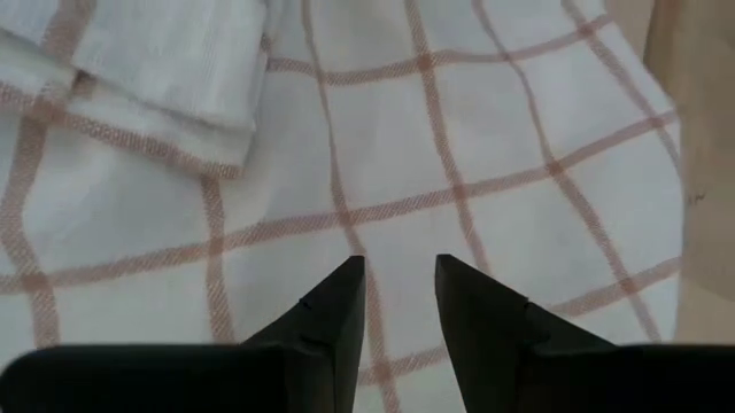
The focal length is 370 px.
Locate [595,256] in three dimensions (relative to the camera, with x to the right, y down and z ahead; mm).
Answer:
(117, 24, 191)

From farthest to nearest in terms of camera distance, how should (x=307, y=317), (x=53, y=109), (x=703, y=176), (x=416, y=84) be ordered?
(x=703, y=176) > (x=416, y=84) > (x=53, y=109) > (x=307, y=317)

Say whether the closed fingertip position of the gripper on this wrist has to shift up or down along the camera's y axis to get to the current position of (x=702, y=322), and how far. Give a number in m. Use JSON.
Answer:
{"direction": "down", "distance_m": 0.043}

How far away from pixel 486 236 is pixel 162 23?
17.3 cm

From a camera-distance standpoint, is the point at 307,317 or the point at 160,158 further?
the point at 160,158

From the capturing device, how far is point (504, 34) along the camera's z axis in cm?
20.9

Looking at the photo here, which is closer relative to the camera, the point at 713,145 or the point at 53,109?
the point at 53,109

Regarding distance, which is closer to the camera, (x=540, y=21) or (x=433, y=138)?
(x=433, y=138)

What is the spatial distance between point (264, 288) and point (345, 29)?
0.420 feet

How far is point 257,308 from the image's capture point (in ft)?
0.47

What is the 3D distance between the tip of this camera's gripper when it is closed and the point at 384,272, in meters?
0.05

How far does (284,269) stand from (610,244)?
168 mm

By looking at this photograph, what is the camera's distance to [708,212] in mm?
221

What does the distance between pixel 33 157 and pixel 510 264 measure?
0.655ft

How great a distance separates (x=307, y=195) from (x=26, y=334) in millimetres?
106

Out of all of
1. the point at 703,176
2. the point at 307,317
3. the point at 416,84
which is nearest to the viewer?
the point at 307,317

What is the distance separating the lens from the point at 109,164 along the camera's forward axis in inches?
5.54

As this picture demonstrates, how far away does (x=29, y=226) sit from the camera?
0.425ft

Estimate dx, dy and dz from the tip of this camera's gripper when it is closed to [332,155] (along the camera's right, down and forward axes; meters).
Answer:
(-0.027, -0.043, 0.056)

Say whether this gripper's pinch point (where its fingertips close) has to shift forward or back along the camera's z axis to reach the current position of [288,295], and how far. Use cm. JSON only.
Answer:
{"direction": "forward", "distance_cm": 3.8}

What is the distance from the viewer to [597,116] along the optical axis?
0.21m

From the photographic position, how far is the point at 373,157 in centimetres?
17.0

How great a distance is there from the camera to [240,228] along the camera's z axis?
14.8cm

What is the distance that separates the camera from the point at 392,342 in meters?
0.15

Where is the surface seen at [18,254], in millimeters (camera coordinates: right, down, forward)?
(-121, 15, 127)

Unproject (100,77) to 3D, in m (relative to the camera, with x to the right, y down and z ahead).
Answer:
(-0.108, -0.053, 0.147)

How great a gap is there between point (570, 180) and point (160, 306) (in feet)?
0.66
